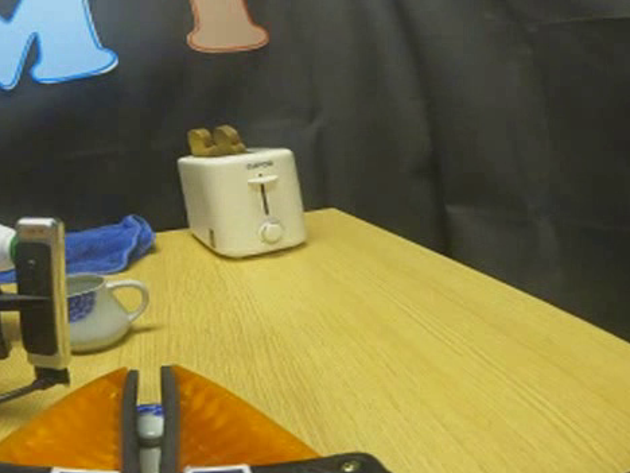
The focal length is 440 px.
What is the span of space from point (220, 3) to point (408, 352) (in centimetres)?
68.3

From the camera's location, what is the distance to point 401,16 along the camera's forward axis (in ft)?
2.232

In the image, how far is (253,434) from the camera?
0.100m

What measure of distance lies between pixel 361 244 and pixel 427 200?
26.4 centimetres

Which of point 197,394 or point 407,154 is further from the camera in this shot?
point 407,154

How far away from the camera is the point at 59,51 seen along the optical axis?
0.589m

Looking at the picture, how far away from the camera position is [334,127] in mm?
789

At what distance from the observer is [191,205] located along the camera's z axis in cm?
66.1

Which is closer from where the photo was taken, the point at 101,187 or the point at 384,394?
the point at 384,394

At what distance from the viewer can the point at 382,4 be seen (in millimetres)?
683

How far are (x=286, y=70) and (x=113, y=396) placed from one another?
73.8 centimetres

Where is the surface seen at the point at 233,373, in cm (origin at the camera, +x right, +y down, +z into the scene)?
(-4.8, 10.1, 27.7)

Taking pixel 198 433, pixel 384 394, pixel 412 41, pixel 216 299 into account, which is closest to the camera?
pixel 198 433

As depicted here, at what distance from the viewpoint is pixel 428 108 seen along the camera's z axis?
0.729 meters

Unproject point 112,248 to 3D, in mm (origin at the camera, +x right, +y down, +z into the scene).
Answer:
(-273, 18, 556)

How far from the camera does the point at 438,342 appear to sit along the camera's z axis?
0.997 ft

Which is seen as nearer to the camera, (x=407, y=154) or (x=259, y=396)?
(x=259, y=396)

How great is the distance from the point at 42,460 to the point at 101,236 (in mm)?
551

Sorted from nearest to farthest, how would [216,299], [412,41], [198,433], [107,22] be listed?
[198,433] < [216,299] < [107,22] < [412,41]

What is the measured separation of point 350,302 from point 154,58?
0.549 meters

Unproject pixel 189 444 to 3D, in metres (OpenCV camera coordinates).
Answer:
(-0.025, 0.055, 0.091)

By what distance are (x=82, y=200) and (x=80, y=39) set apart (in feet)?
1.051

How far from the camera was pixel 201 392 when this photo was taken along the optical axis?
0.393 ft
